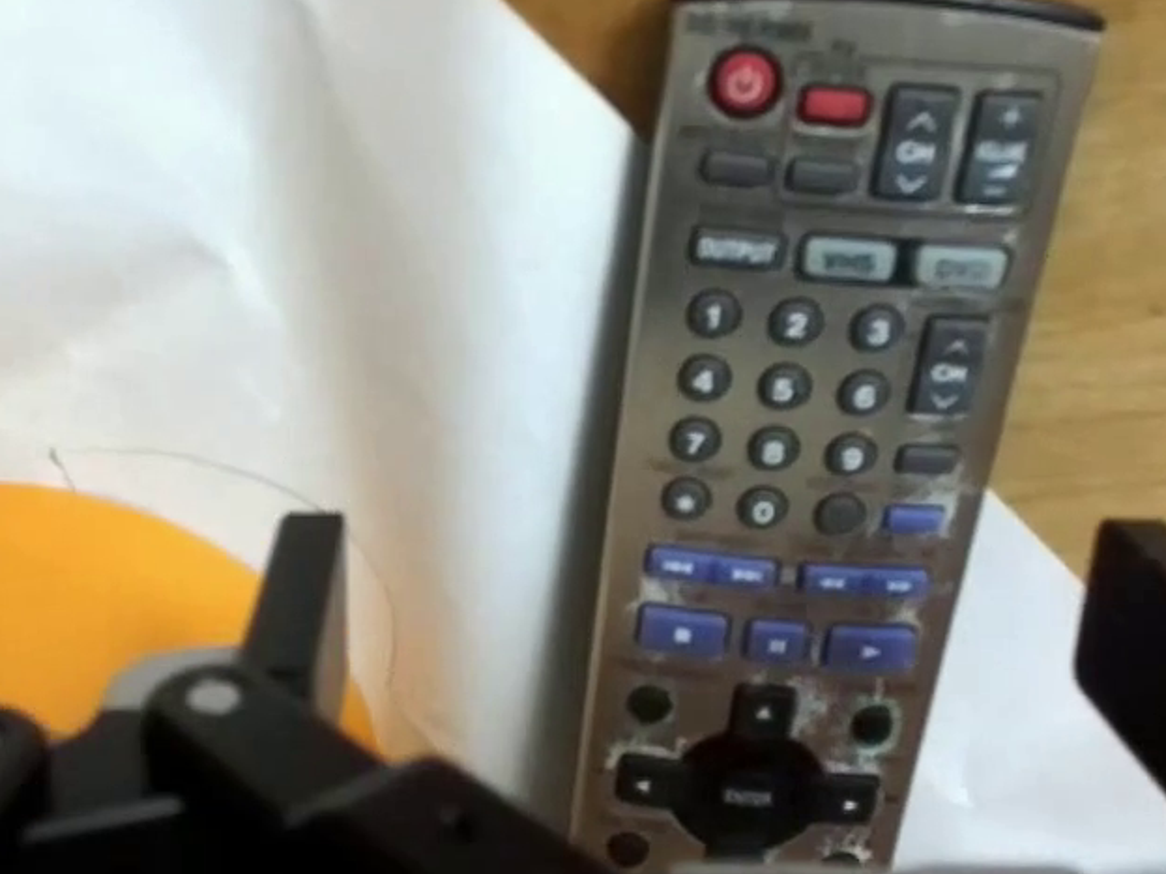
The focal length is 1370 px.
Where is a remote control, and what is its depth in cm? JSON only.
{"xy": [867, 116], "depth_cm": 16.7}
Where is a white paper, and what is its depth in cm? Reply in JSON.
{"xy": [60, 169], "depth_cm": 18.9}
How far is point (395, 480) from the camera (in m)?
0.208
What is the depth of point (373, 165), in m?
0.184
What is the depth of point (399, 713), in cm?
22.9
